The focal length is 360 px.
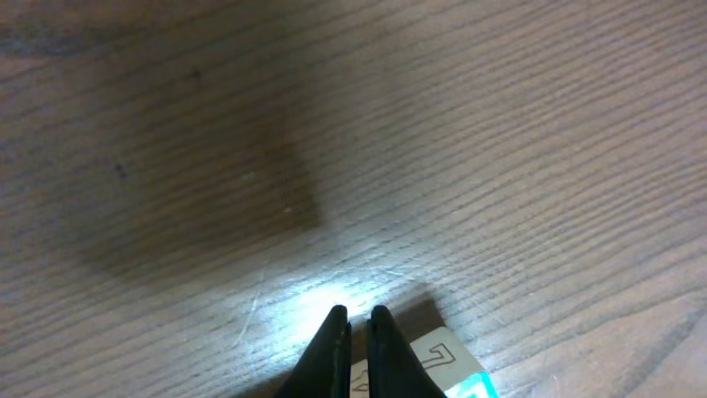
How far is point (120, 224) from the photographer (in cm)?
11.3

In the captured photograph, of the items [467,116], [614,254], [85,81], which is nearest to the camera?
[85,81]

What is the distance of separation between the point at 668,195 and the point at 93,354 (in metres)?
0.23

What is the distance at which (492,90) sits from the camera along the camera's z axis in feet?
0.43

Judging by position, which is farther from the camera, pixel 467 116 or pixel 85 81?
pixel 467 116

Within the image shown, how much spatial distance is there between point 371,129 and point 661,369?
0.577ft

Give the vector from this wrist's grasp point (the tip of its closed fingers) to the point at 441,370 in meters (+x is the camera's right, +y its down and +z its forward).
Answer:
(0.029, 0.023, 0.023)

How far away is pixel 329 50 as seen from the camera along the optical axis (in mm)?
118

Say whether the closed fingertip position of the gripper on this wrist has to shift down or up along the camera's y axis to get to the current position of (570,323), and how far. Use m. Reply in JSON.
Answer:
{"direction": "down", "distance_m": 0.019}

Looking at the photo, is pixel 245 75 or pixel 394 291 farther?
pixel 394 291

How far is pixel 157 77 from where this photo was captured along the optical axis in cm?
11.0

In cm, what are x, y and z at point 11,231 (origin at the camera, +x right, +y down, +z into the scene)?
(-10.4, 1.0, 10.8)

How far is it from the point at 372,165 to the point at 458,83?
0.141 ft

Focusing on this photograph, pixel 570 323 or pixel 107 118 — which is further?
pixel 570 323

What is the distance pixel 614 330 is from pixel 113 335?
0.20 m

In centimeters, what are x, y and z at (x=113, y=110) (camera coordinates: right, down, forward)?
(-7.4, -2.7, 10.8)

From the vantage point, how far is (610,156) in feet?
0.47

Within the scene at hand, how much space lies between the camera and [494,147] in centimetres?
13.4

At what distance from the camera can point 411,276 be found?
0.14m

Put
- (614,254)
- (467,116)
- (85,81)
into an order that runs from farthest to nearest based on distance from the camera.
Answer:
(614,254)
(467,116)
(85,81)

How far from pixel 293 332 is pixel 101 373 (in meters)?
0.06

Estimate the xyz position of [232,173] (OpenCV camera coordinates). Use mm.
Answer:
(-40, -9, 118)

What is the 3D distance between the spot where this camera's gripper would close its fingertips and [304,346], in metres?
0.04

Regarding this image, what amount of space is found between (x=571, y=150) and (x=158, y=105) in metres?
0.15

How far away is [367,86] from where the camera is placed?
12.2 cm

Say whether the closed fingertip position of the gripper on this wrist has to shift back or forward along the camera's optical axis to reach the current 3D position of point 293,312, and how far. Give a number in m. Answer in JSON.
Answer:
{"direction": "forward", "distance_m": 0.033}

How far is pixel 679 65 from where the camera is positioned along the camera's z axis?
0.14 metres
